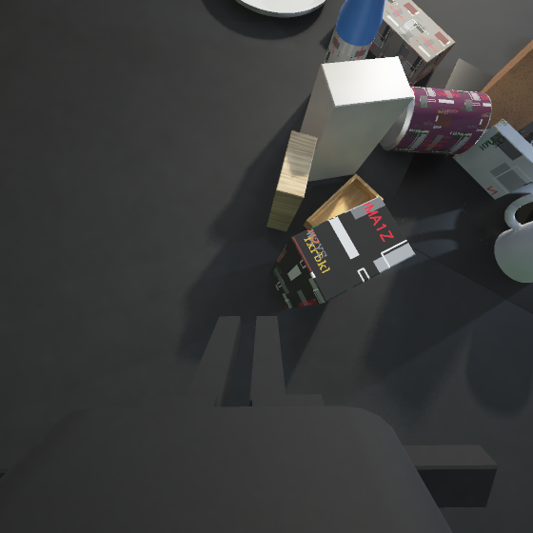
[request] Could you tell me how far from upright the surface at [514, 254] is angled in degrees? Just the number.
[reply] 2
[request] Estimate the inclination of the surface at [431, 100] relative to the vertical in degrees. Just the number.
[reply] 84
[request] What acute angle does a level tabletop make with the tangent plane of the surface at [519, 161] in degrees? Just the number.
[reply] 90
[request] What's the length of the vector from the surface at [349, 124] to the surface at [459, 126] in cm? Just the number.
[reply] 17.1
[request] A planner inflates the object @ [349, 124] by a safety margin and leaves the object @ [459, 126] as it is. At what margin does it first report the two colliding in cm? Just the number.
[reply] 4.5
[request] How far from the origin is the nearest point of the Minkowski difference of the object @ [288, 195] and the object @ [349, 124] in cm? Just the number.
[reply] 0.8
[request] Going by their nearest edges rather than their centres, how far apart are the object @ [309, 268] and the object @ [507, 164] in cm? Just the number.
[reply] 25.8
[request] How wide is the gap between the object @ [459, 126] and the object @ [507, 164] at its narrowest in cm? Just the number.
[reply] 0.7
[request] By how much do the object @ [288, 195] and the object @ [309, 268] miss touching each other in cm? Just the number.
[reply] 3.9
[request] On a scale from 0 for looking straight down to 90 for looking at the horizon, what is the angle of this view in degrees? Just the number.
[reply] 13
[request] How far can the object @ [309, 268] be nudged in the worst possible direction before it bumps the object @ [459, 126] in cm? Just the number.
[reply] 16.6
